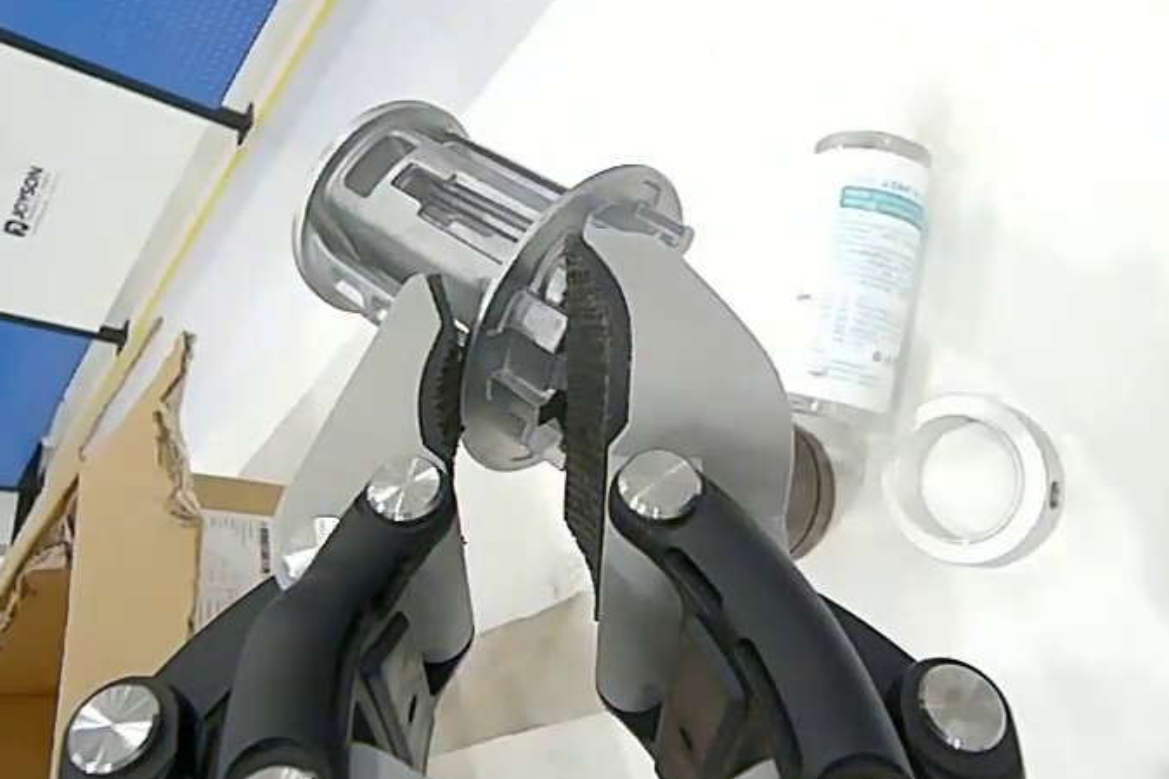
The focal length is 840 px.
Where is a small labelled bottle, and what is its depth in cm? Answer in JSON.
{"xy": [868, 272], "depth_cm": 26.0}
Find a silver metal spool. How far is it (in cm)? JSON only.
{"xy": [399, 208], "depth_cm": 15.9}
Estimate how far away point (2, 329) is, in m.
3.579
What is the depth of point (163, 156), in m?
3.270
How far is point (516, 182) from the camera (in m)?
0.154
